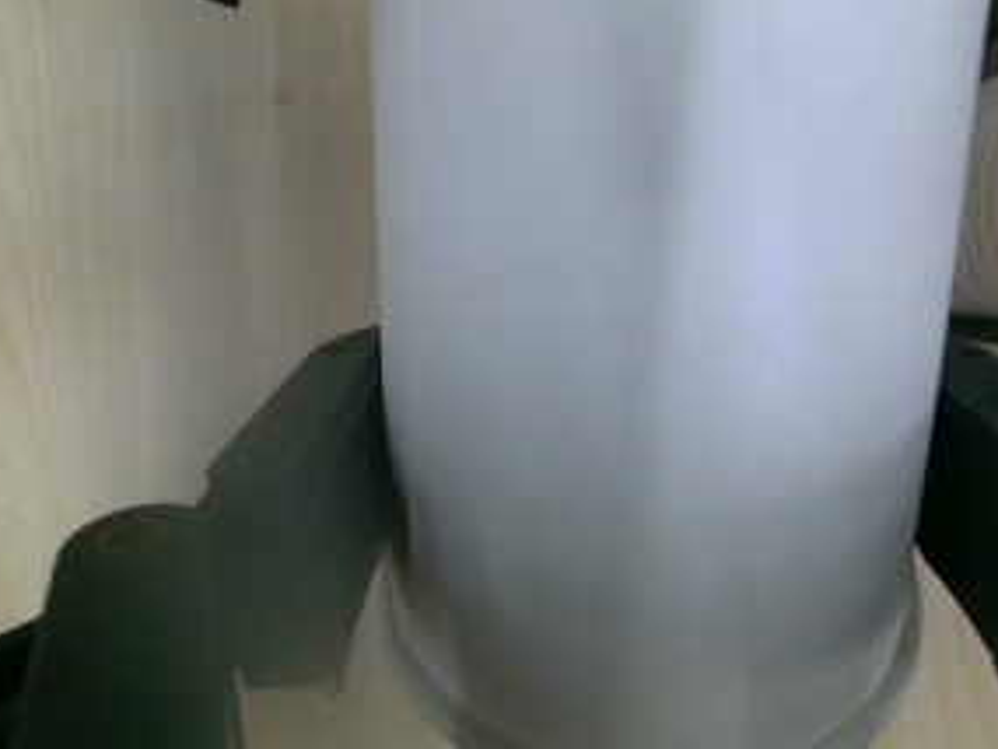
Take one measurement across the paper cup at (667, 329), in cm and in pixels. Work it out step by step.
Physical span: about 5.6 cm
Opposite edges: (383, 329), (943, 329)
Apparent span = 943 - 383 = 560 px
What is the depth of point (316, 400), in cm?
8.1
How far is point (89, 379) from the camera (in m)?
0.206
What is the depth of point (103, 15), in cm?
20.3
